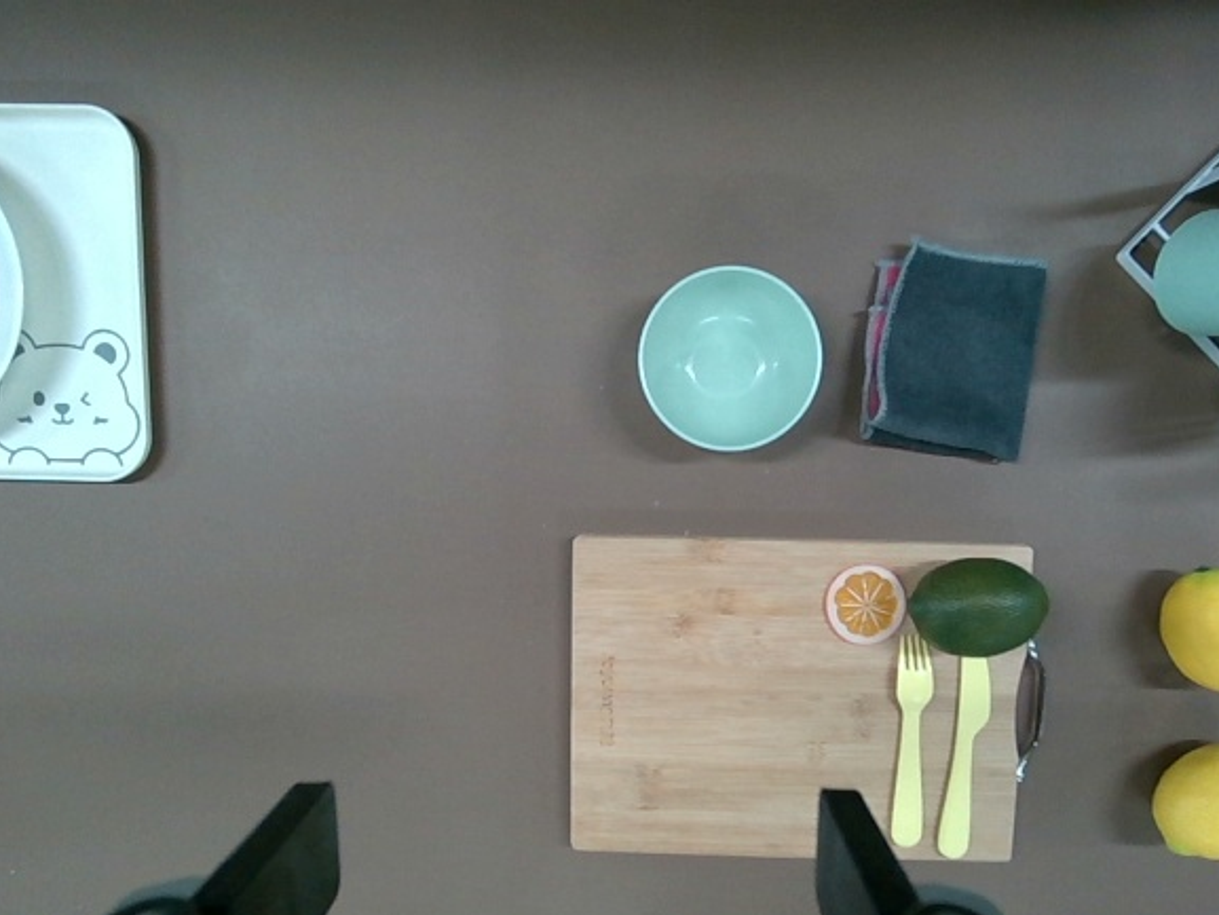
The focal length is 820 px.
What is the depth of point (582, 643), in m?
0.605
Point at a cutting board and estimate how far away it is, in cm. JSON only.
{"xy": [725, 706], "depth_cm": 60.5}
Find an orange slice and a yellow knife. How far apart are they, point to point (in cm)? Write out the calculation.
Orange slice: at (867, 596), depth ≈ 58.9 cm
Yellow knife: at (974, 681), depth ≈ 59.2 cm
Difference across the image ≈ 10.1 cm
Depth difference = 59.2 - 58.9 = 0.3 cm
Straight-line distance = √(difference across the image² + depth difference²) = √(10.1² + 0.3²) = 10.1 cm
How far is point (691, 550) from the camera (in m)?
0.595
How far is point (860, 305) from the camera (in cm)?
58.6
